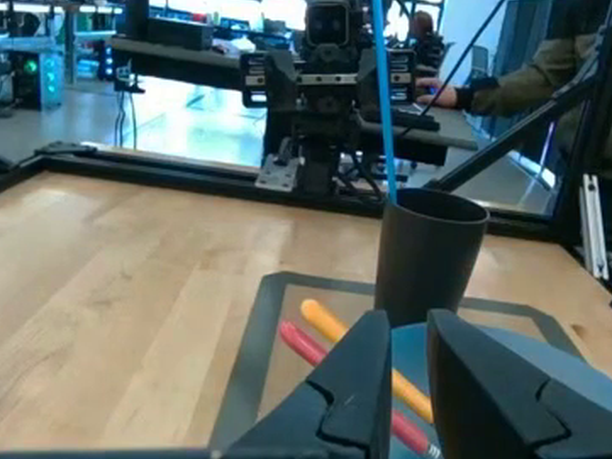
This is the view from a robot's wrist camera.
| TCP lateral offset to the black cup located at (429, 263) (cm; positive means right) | +4.2 |
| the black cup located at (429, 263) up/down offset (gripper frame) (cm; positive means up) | -9.6 |
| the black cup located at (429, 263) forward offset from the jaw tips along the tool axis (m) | 0.258 |
